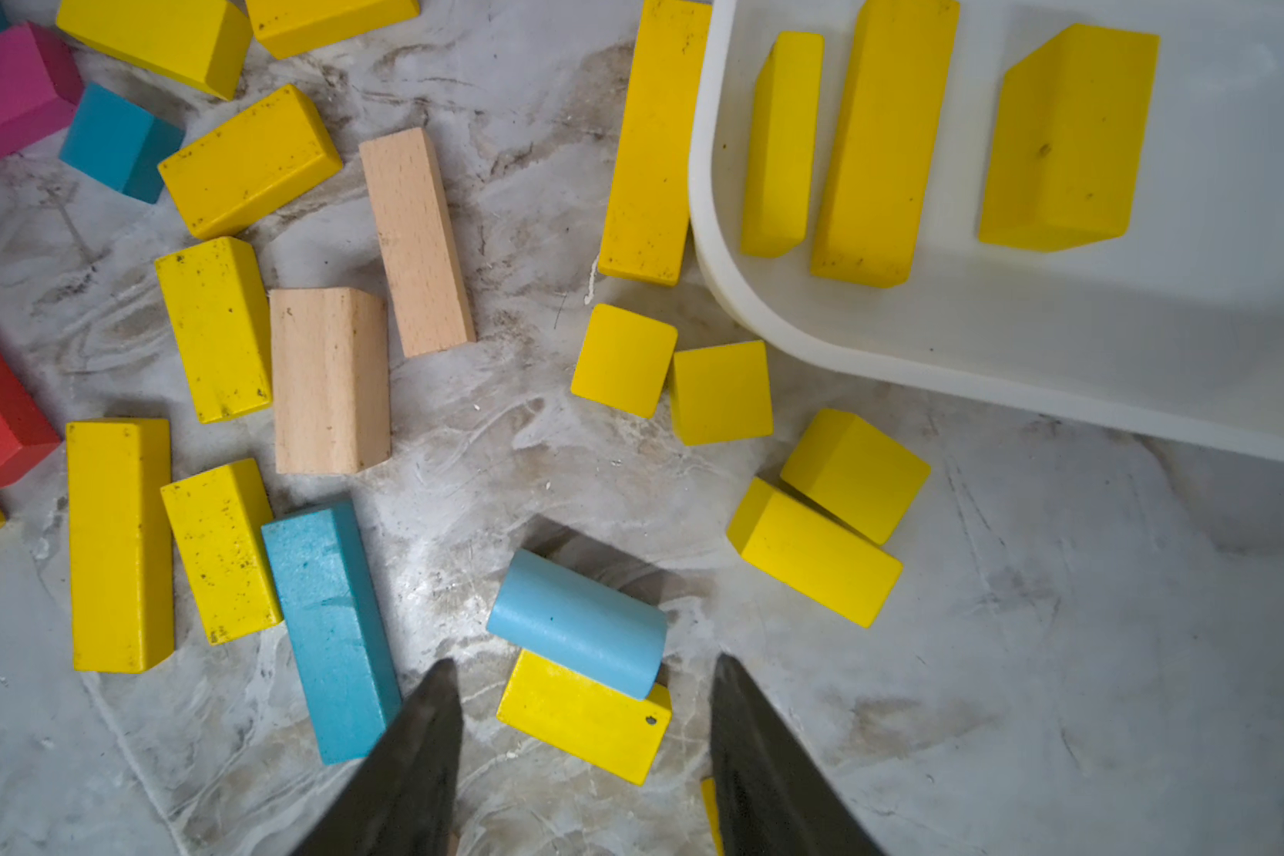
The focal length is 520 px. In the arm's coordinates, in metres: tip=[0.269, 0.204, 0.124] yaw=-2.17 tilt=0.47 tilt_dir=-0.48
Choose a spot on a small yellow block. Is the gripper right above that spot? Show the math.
Small yellow block: at (579, 720)
Spot straight below the gripper: (606, 530)
Gap right in the image ≈ -0.010 m
Gap up in the image ≈ -0.062 m
Image right, in the arm's axes = (cos(yaw), sin(yaw)) = (cos(-2.17), sin(-2.17)) = (-0.564, -0.826)
Image up, in the arm's axes = (-sin(yaw), cos(yaw)) = (0.826, -0.564)
Move = gap right × image right + gap up × image up = -0.010 × (-0.564, -0.826) + (-0.062) × (0.826, -0.564) = (-0.046, 0.043) m
Goal = tip + move = (0.269, 0.204) + (-0.046, 0.043) = (0.223, 0.247) m
Distance to move = √((-0.046)² + 0.043²) = 0.063 m
Lined up (within 0.02 m)? 0.063 ≥ 0.02, so no
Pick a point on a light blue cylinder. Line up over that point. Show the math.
Light blue cylinder: at (577, 625)
Spot straight below the gripper: (606, 530)
Gap right in the image ≈ -0.009 m
Gap up in the image ≈ -0.023 m
Image right, in the arm's axes = (cos(yaw), sin(yaw)) = (cos(-2.17), sin(-2.17)) = (-0.564, -0.826)
Image up, in the arm's axes = (-sin(yaw), cos(yaw)) = (0.826, -0.564)
Move = gap right × image right + gap up × image up = -0.009 × (-0.564, -0.826) + (-0.023) × (0.826, -0.564) = (-0.014, 0.020) m
Goal = tip + move = (0.269, 0.204) + (-0.014, 0.020) = (0.255, 0.224) m
Distance to move = √((-0.014)² + 0.020²) = 0.024 m
Lined up to begin with (within 0.02 m)? 0.024 ≥ 0.02, so no
